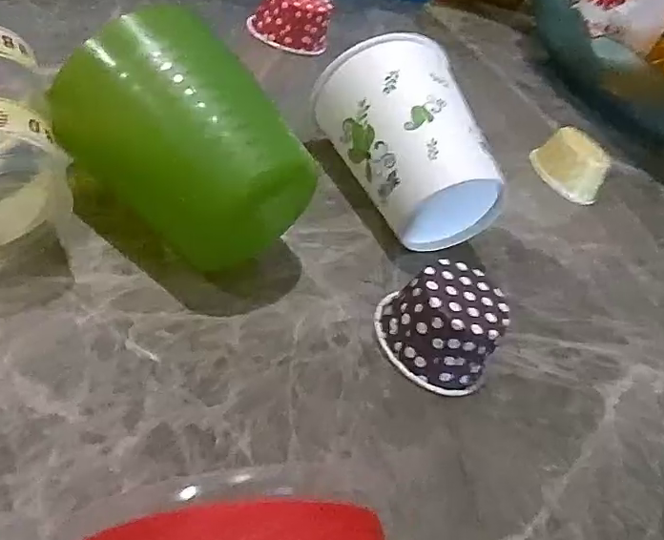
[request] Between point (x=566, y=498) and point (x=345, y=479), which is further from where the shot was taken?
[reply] point (x=566, y=498)
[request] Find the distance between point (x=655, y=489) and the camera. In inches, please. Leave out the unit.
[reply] 10.8
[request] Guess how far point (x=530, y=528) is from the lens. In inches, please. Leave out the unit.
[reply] 9.1
